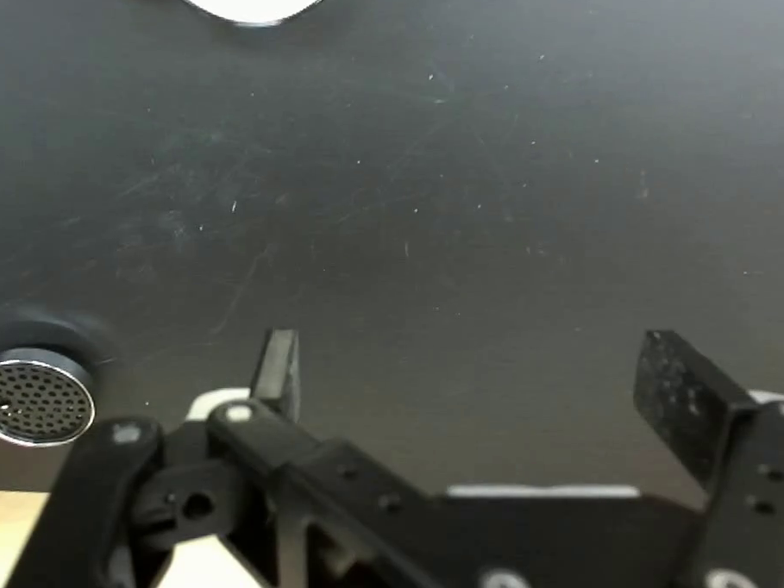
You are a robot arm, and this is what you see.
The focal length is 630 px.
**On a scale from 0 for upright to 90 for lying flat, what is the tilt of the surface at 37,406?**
88 degrees

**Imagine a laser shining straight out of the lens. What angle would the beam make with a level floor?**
53 degrees

